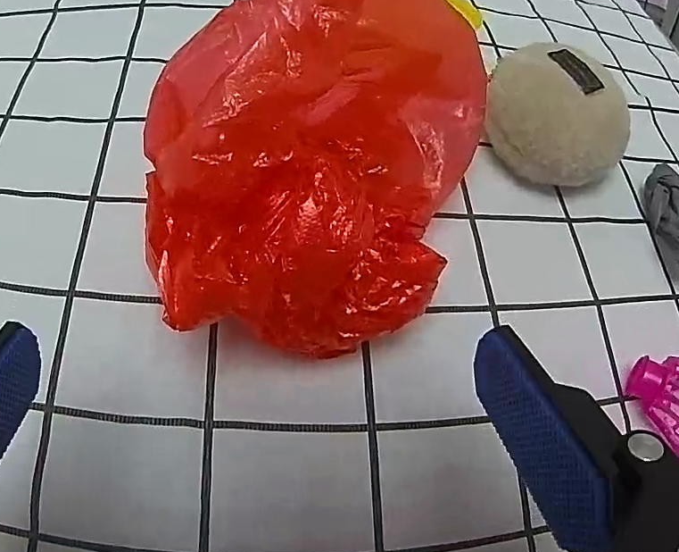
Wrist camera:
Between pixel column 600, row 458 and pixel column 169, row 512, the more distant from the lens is pixel column 169, row 512.
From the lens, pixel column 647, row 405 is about 17.3 centimeters away.
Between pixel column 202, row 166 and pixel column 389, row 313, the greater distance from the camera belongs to pixel column 389, row 313.
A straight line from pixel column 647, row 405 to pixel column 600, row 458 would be 12.1 centimeters long.
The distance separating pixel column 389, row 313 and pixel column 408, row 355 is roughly 3.1 centimeters.
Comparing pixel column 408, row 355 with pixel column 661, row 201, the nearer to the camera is pixel column 408, row 355.
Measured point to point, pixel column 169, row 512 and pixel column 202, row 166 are 9.1 centimeters apart.
